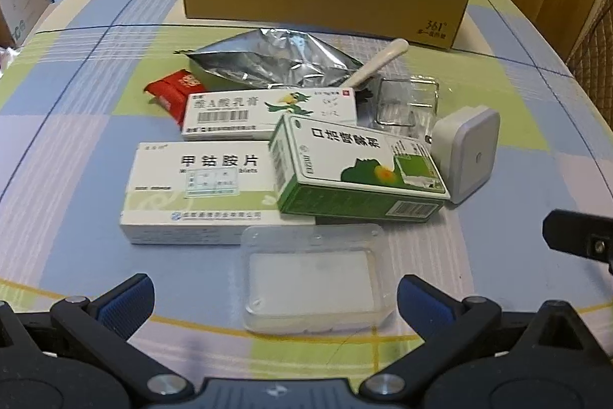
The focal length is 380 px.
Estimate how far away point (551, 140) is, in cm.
33.7
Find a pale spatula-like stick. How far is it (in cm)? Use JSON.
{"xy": [376, 64], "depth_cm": 28.6}
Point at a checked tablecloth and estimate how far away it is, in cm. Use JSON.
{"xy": [48, 149], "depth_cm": 28.5}
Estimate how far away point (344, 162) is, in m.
0.226
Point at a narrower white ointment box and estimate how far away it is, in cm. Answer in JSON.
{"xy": [269, 109], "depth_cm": 27.1}
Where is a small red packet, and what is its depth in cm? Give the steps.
Location: (177, 89)
Opposite edges: (162, 106), (193, 76)
Apparent size = √((193 − 162)² + (106 − 76)²) = 43 px
Physical size ≈ 3.8 cm
Depth = focal length × physical size / apparent size = 380 × 3.8 / 43 = 33.6 cm
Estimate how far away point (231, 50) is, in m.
0.306
